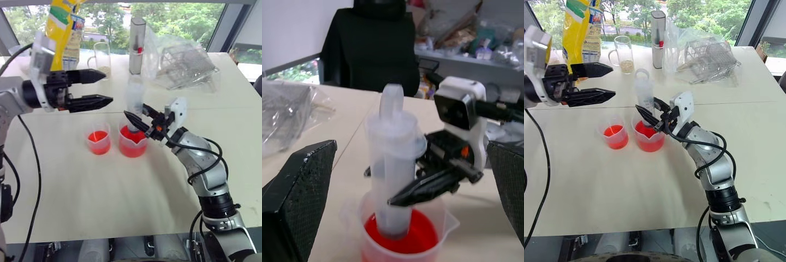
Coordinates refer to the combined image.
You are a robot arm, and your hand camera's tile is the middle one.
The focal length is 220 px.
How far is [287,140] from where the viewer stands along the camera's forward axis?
0.393 metres

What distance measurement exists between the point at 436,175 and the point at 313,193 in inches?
5.44

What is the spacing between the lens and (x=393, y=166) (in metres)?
0.172

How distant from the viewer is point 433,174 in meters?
0.194

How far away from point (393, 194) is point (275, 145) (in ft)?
0.902

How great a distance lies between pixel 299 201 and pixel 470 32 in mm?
1705

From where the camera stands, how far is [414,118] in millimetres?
181

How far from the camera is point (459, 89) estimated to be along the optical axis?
0.201m

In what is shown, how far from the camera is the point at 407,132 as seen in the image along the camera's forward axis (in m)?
0.164

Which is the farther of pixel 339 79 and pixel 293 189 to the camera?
pixel 339 79

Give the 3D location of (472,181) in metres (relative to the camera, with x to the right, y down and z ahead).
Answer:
(0.071, 0.045, 0.192)

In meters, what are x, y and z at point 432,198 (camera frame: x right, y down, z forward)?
(0.034, 0.059, 0.189)

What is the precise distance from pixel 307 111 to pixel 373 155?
0.340m

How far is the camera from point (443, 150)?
21.1 centimetres

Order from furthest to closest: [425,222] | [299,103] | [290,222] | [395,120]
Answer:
[299,103] → [425,222] → [395,120] → [290,222]

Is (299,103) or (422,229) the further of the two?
(299,103)

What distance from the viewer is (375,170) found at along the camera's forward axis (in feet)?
0.594
